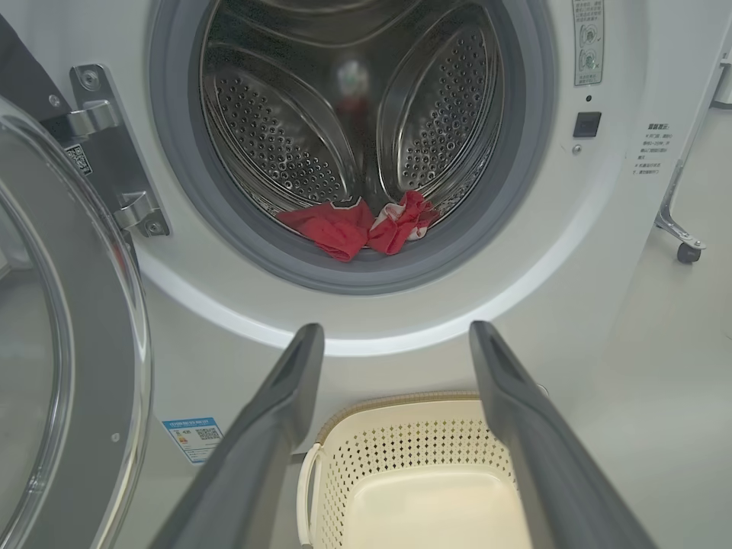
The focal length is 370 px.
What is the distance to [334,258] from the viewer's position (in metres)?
0.418

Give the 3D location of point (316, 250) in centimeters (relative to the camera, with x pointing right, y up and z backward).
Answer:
(-5.3, 2.6, -41.6)

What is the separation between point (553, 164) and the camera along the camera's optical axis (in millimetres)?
350

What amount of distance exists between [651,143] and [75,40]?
48.0 centimetres

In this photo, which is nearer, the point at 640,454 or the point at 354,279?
the point at 354,279

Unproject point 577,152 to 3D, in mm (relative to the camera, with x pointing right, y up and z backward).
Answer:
(201, 116, -343)

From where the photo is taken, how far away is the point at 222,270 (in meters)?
0.407

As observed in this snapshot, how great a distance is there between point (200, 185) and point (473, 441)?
1.422 ft

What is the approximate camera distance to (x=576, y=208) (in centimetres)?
36.8

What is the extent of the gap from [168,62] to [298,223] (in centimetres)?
17.6

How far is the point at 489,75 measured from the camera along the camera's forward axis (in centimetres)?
34.8

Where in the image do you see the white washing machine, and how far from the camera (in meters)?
[589, 252], 0.390 meters

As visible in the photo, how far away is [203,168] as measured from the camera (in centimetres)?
35.4

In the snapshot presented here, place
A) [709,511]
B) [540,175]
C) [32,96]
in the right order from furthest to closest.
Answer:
[709,511] > [540,175] > [32,96]

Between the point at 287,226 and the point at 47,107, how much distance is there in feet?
0.677

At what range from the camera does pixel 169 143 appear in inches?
13.45

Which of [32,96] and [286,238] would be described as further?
[286,238]

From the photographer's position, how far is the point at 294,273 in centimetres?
41.8

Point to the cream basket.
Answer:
(414, 472)
